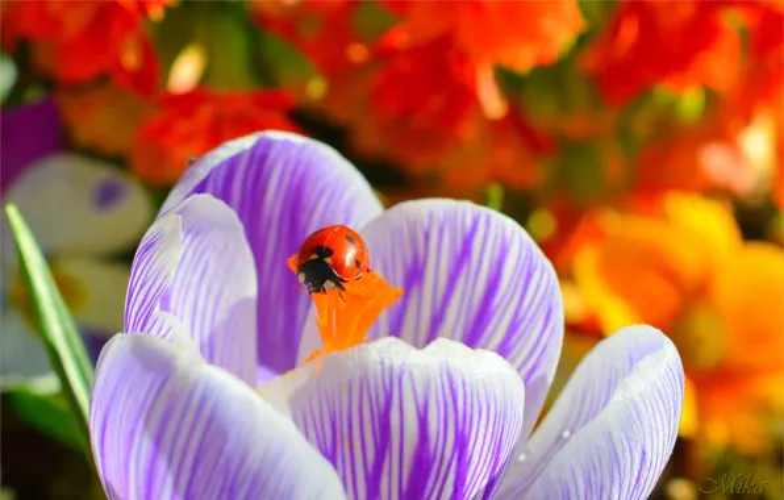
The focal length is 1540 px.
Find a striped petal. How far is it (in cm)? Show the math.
Pixel: (468, 288)
Edges: (371, 223), (558, 349)
Apparent size = sqrt((558 - 371)**2 + (349 - 223)**2) = 225 px
Physical size ~ 2.2 cm
Depth = focal length * physical size / apparent size = 1540 * 2.2 / 225 = 15.1 cm
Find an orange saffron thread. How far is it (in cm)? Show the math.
Pixel: (350, 311)
Edges: (305, 361), (387, 283)
Apparent size = sqrt((387 - 305)**2 + (361 - 283)**2) = 113 px
Physical size ~ 1.1 cm
Depth = focal length * physical size / apparent size = 1540 * 1.1 / 113 = 15.0 cm
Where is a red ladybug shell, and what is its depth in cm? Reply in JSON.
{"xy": [341, 250], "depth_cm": 13.6}
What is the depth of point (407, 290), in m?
0.154
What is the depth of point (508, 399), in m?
0.132
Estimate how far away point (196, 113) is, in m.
0.203
